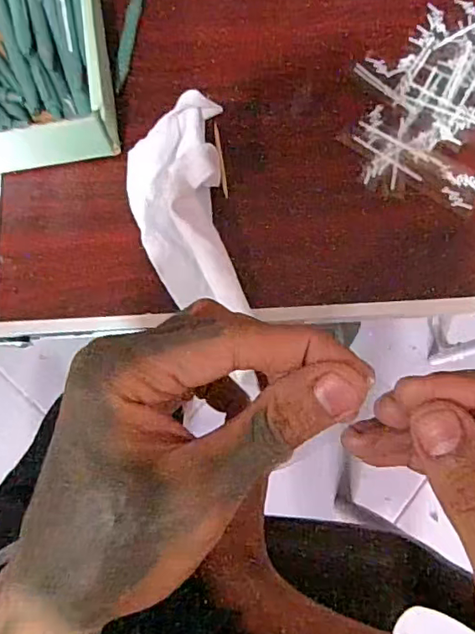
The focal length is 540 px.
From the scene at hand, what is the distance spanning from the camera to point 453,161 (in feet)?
1.225

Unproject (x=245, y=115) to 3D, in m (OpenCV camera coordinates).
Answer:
(0.006, -0.148, 0.386)

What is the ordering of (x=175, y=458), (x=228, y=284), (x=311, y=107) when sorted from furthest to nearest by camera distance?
(x=311, y=107), (x=228, y=284), (x=175, y=458)

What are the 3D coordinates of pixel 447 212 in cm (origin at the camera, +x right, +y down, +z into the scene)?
(14.8, -7.4, 36.9)

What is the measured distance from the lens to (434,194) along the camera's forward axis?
0.371 m

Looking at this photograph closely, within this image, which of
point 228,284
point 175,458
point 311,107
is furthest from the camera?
point 311,107

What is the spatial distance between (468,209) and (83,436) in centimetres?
30.7

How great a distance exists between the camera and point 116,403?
0.175 m

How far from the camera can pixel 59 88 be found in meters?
0.371

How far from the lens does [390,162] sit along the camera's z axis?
0.375 metres

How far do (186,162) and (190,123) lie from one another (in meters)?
0.025

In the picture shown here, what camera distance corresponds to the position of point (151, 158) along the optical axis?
351 mm

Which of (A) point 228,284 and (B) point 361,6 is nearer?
(A) point 228,284

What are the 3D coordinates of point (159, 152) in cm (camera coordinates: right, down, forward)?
(-5.1, -10.8, 35.0)

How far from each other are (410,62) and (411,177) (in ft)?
0.306

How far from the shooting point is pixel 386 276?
0.368 metres

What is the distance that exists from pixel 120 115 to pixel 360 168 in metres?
0.176

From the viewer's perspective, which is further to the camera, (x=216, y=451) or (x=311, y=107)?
(x=311, y=107)

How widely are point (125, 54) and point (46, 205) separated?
0.416ft

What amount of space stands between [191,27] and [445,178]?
223mm

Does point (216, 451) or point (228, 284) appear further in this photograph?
point (228, 284)

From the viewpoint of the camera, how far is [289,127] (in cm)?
38.6

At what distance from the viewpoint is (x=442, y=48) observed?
38.9cm
